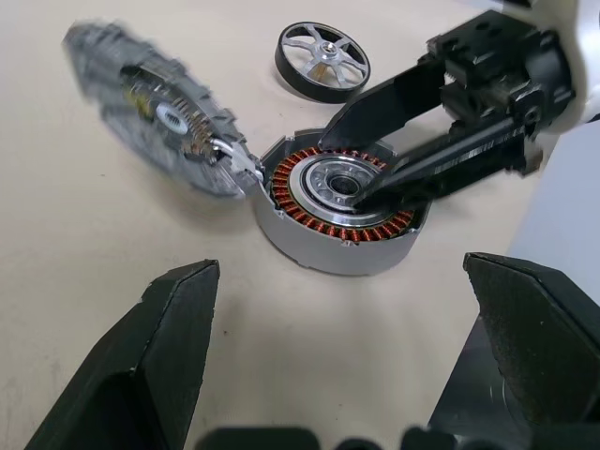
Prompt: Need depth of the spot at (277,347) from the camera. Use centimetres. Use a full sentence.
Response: From where the picture was taken, the spot at (277,347) is about 14.4 centimetres away.

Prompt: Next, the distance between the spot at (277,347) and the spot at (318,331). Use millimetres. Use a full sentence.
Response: A straight line from the spot at (277,347) to the spot at (318,331) would be 18 millimetres long.

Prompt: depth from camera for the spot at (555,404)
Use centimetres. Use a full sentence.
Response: The spot at (555,404) appears at a camera distance of 6.8 centimetres.

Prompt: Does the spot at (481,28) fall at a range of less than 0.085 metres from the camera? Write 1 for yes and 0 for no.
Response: 0

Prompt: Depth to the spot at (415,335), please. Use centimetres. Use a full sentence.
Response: The distance between the lens and the spot at (415,335) is 15.9 centimetres.

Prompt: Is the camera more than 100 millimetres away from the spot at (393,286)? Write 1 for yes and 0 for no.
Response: 1

